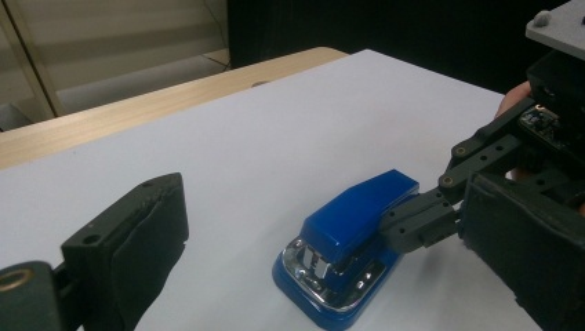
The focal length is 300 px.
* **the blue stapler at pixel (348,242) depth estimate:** 14.5 centimeters
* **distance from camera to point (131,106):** 36.4 centimeters
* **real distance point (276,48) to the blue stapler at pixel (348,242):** 120.2 centimeters
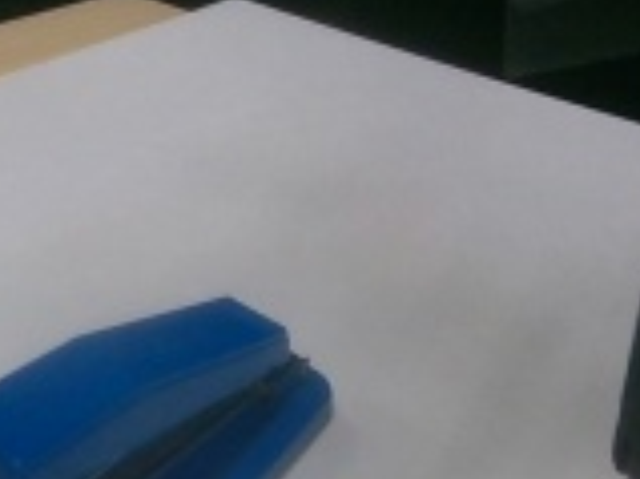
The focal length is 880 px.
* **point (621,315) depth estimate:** 37.2 centimeters
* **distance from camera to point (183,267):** 33.4 centimeters
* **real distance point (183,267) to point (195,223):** 3.4 centimeters
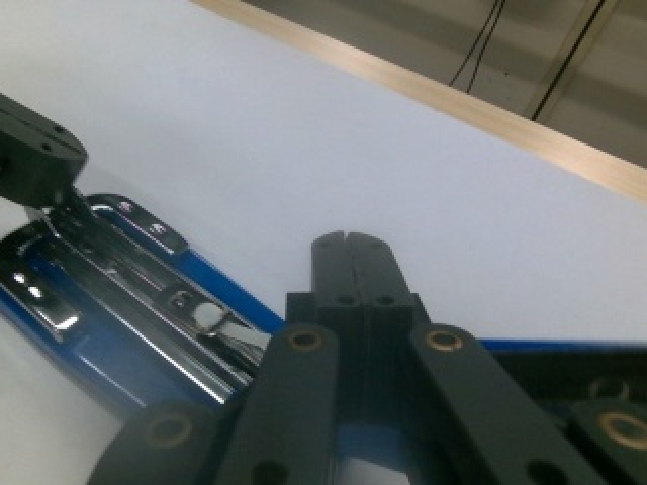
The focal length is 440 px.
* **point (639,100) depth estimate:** 118.0 centimeters
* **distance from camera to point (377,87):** 31.2 centimeters
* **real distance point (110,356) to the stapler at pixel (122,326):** 0.9 centimeters
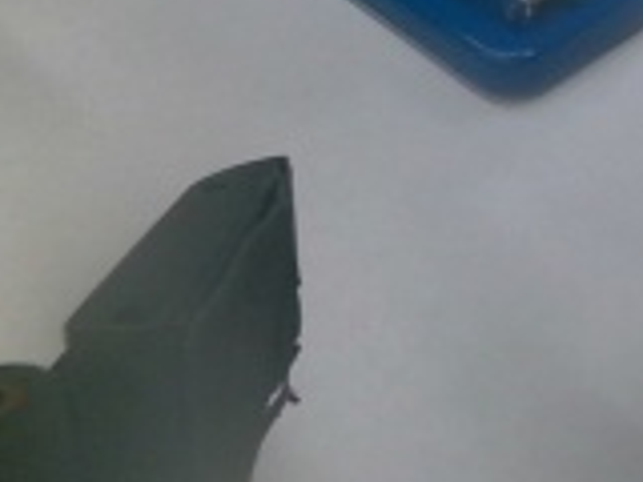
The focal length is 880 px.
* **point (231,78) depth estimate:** 20.1 centimeters
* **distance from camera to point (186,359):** 7.0 centimeters
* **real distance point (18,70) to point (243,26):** 5.4 centimeters
